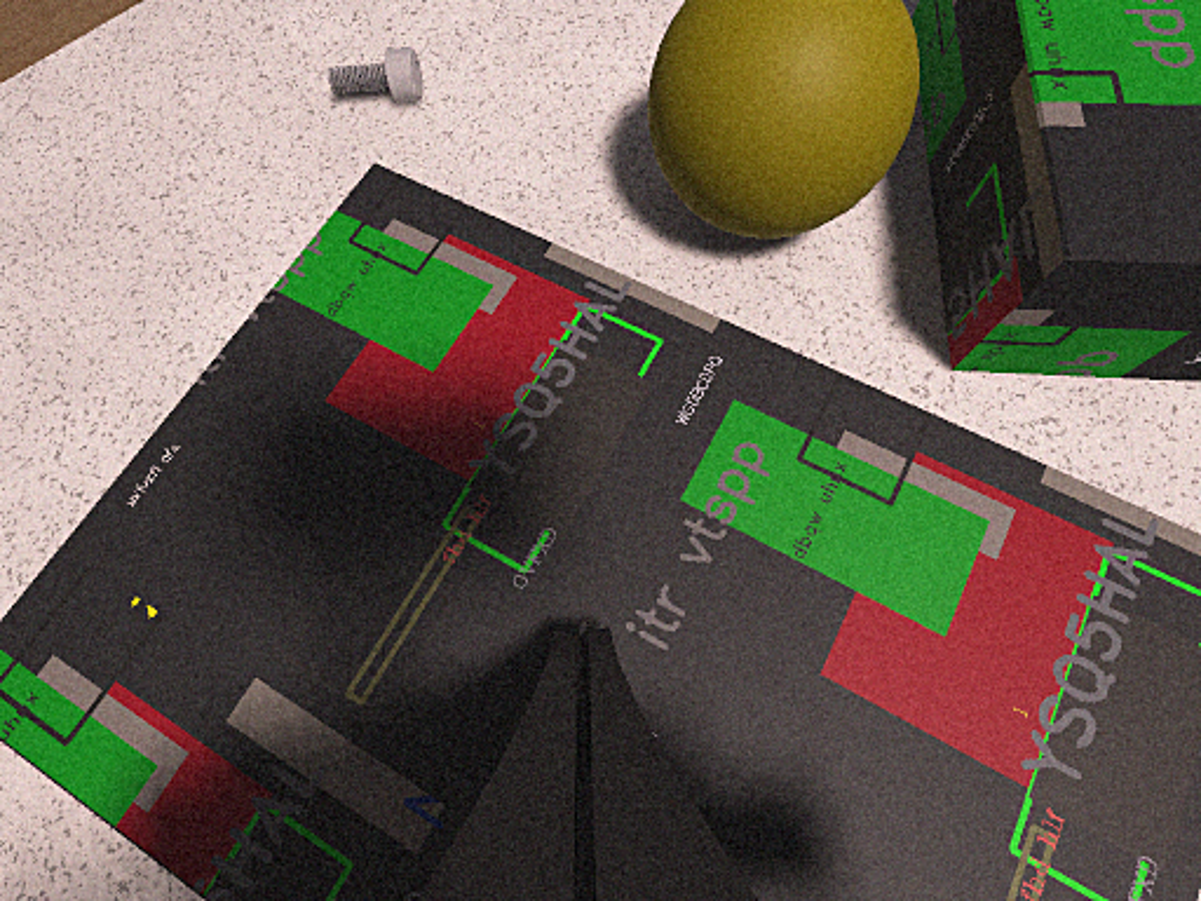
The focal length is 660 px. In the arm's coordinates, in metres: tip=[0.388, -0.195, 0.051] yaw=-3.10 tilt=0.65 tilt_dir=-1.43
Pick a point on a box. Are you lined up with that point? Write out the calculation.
Box: at (1066, 184)
Spot straight below the gripper: (584, 644)
Offset right in the picture ~ 0.104 m
Offset up in the picture ~ 0.089 m
Picture right, in the arm's axes = (cos(yaw), sin(yaw)) = (cos(-3.10), sin(-3.10)) = (-0.999, -0.042)
Picture up, in the arm's axes = (-sin(yaw), cos(yaw)) = (0.042, -0.999)
Move = offset right * picture right + offset up * picture up = 0.104 * (-0.999, -0.042) + 0.089 * (0.042, -0.999) = (-0.100, -0.093) m
New position = tip + move = (0.388, -0.195) + (-0.100, -0.093) = (0.288, -0.288) m
Distance to move = sqrt((-0.100)**2 + (-0.093)**2) = 0.137 m
Lined up (within 0.02 m)? 0.137 >= 0.02, so no
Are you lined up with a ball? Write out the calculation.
Ball: at (782, 109)
Spot straight below the gripper: (584, 644)
Offset right in the picture ~ 0.047 m
Offset up in the picture ~ 0.109 m
Picture right, in the arm's axes = (cos(yaw), sin(yaw)) = (cos(-3.10), sin(-3.10)) = (-0.999, -0.042)
Picture up, in the arm's axes = (-sin(yaw), cos(yaw)) = (0.042, -0.999)
Move = offset right * picture right + offset up * picture up = 0.047 * (-0.999, -0.042) + 0.109 * (0.042, -0.999) = (-0.042, -0.111) m
New position = tip + move = (0.388, -0.195) + (-0.042, -0.111) = (0.346, -0.306) m
Distance to move = sqrt((-0.042)**2 + (-0.111)**2) = 0.119 m
Lined up (within 0.02 m)? 0.119 >= 0.02, so no
